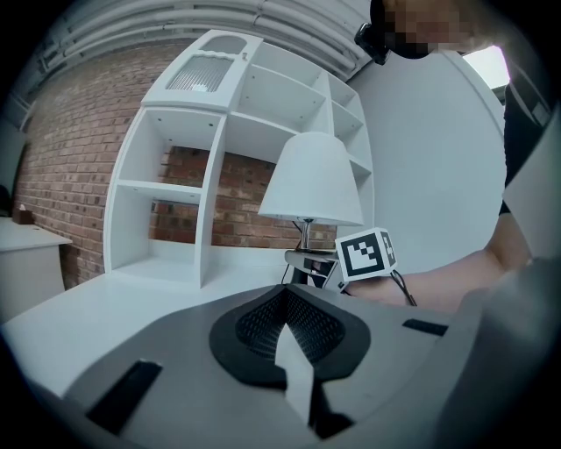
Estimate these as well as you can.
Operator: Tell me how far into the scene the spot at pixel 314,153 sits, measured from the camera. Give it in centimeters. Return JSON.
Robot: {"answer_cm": 21.5}
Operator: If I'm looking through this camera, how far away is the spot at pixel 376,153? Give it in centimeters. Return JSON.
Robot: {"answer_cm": 84.1}
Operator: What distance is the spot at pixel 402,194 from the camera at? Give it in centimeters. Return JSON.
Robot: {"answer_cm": 67.4}
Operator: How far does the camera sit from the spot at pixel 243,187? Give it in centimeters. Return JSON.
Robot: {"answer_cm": 62.6}
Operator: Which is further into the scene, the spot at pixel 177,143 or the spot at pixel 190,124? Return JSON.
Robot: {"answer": "spot at pixel 177,143"}
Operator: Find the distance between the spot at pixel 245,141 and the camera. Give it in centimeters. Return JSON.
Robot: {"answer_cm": 45.9}
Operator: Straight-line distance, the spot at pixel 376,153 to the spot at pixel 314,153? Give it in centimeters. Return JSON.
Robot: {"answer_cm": 102.8}
